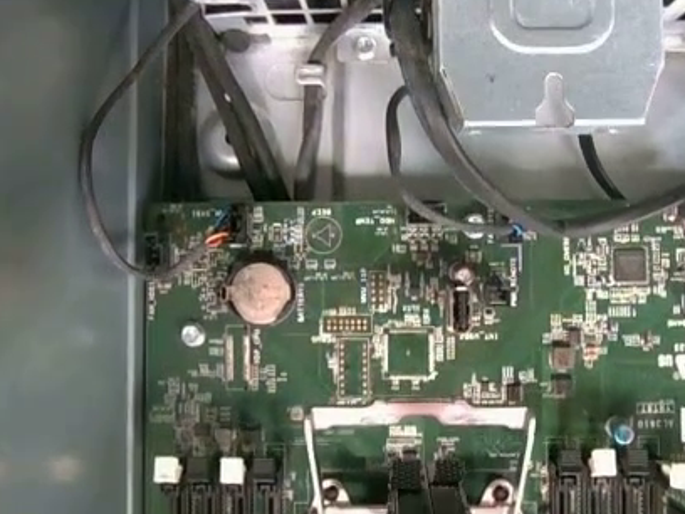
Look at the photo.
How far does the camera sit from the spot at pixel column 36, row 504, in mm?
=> 169 mm
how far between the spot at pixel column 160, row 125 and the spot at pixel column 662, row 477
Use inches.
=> 8.0 in
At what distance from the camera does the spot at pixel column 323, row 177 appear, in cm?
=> 23.9 cm
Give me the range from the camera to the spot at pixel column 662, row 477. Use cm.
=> 20.5 cm
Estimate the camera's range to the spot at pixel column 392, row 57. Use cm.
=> 23.5 cm
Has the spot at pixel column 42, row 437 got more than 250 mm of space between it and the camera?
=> no
